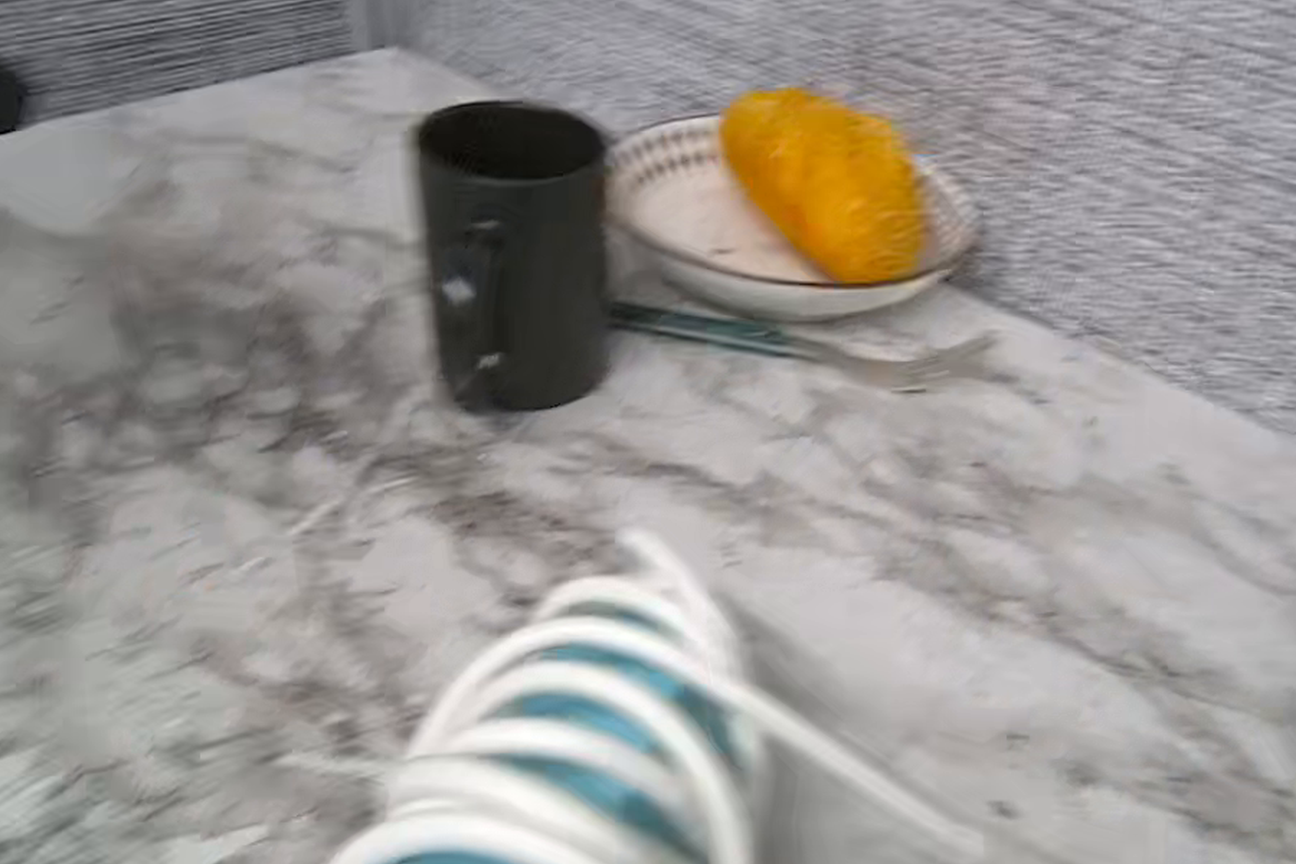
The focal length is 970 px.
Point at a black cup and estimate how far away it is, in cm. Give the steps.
Position in the image: (487, 206)
Edge pixels: (510, 102), (513, 407)
Apparent span = sqrt((513 - 510)**2 + (407 - 102)**2) = 305 px
Real span ~ 12.7 cm
Depth = focal length * real span / apparent span = 970 * 12.7 / 305 = 40.4 cm
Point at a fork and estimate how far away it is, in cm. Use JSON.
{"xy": [736, 333], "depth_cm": 50.3}
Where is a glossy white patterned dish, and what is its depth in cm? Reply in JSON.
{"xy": [678, 206], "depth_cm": 57.0}
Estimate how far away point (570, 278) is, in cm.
40.2
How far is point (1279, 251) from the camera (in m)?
0.46
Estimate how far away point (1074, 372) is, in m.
0.53
